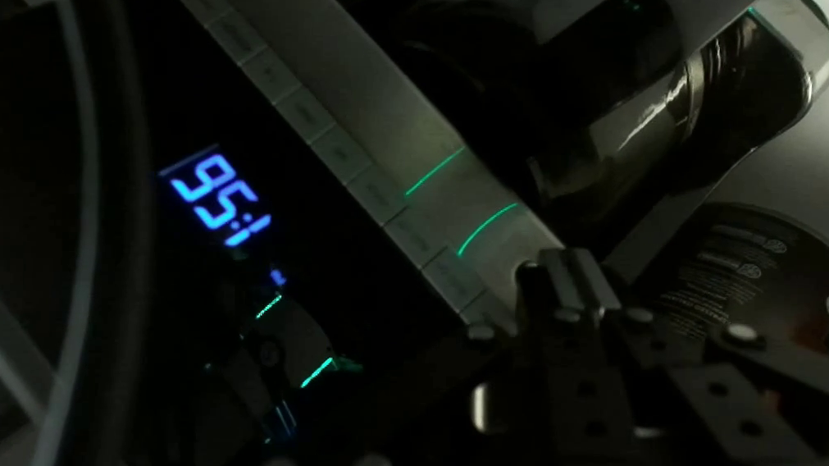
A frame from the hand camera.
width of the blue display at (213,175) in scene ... 1.4 centimetres
